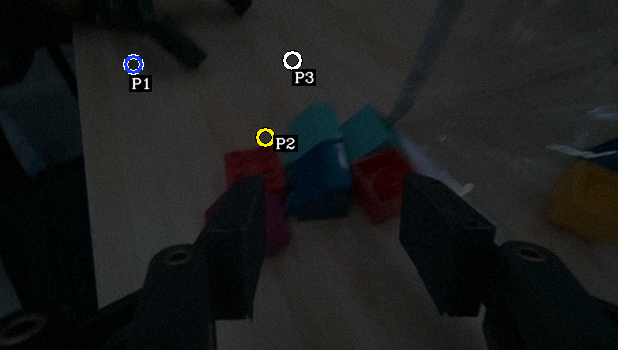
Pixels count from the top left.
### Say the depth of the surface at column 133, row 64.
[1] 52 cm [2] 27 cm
[2]

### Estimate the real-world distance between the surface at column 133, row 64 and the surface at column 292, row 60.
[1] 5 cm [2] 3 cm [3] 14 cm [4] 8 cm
[3]

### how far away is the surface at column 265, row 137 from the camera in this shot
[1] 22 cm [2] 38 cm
[1]

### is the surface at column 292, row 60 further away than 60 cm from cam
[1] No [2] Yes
[1]

